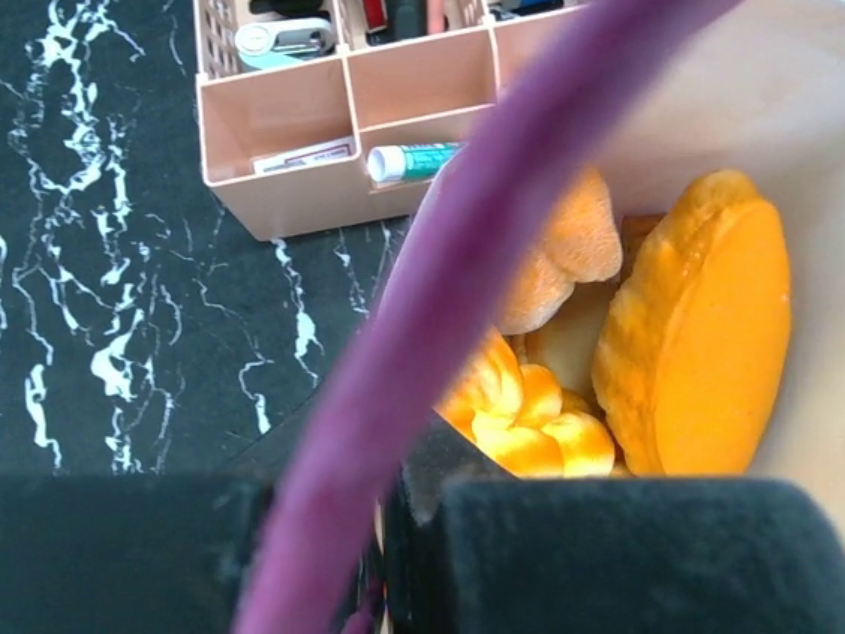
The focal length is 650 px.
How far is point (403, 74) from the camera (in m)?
0.361
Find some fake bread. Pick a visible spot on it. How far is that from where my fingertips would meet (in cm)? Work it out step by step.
Where the fingertips would meet: pixel (373, 362), depth ≈ 14.9 cm
Fake bread: pixel (691, 345), depth ≈ 20.0 cm
Forward = object depth − fingertip depth = 20.0 − 14.9 = 5.1 cm
Right of the fingertips ≈ 9.8 cm
Down from the fingertips ≈ 0.1 cm
Straight-line distance = √(forward² + right² + down²) = √(5.1² + 9.8² + 0.1²) = 11.0 cm
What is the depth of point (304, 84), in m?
0.364
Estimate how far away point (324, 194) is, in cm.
36.7
